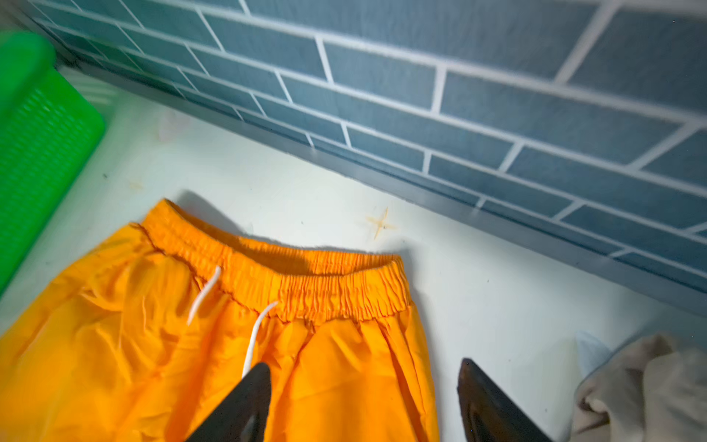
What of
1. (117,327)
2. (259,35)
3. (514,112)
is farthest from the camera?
(117,327)

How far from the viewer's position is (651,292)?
0.705 feet

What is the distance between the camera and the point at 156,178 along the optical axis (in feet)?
1.076

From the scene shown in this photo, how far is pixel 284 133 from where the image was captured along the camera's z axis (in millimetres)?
328

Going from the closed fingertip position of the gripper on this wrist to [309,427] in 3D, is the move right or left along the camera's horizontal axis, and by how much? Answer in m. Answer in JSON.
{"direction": "left", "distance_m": 0.036}

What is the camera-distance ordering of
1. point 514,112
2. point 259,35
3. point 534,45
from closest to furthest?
point 534,45 → point 514,112 → point 259,35

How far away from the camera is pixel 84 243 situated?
1.014 ft

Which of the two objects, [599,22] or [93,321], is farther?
[93,321]

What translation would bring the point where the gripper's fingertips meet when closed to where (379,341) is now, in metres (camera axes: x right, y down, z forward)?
(0.018, 0.038, 0.116)

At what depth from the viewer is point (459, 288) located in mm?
235

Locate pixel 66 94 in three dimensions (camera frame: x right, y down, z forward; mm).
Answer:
(-366, -158, 314)

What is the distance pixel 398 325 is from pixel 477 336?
73 millimetres

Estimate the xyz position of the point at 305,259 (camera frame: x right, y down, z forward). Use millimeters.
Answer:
(-54, 30, 256)

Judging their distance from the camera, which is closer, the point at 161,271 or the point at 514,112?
the point at 514,112

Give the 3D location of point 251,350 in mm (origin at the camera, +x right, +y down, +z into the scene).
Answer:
(-89, 95, 209)

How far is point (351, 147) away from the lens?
0.918 feet

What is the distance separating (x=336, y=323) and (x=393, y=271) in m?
0.066

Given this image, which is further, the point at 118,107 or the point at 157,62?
the point at 118,107

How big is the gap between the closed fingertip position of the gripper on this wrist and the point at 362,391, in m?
0.126

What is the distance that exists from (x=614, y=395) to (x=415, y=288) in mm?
154

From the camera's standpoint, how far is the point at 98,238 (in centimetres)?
30.9

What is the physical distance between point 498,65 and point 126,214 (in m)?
0.417

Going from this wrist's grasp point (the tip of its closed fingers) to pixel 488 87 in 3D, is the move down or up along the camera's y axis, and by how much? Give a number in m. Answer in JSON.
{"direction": "up", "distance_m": 0.130}

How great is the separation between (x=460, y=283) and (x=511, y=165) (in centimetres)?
10.6

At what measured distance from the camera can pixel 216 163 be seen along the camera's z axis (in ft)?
1.060

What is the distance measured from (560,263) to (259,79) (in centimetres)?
33.8

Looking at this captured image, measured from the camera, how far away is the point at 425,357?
0.204m
